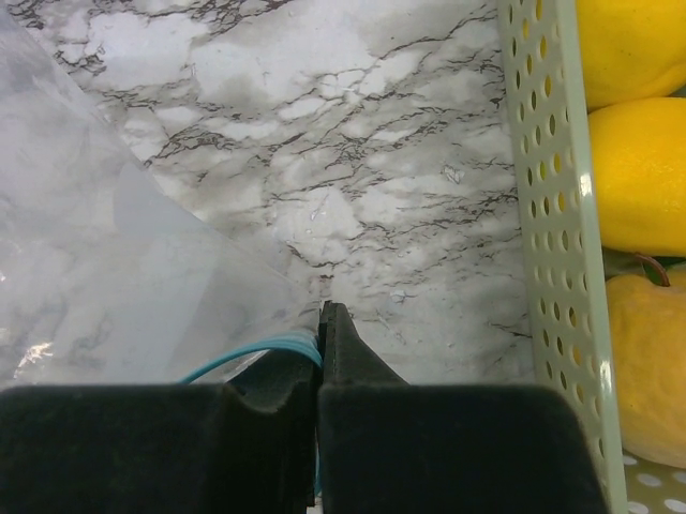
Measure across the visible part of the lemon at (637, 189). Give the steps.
Physical span ≈ 5.9 cm
Edges: (637, 101), (637, 252)
Span in pixels = 252 − 101 = 151 px
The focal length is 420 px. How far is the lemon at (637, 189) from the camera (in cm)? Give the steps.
Depth = focal length × physical span ÷ span in pixels = 420 × 5.9 ÷ 151 = 16.4 cm
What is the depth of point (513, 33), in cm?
18.7
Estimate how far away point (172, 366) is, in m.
0.23
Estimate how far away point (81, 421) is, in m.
0.03
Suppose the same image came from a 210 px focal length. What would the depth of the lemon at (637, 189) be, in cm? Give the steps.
Depth = focal length × physical span ÷ span in pixels = 210 × 5.9 ÷ 151 = 8.2 cm
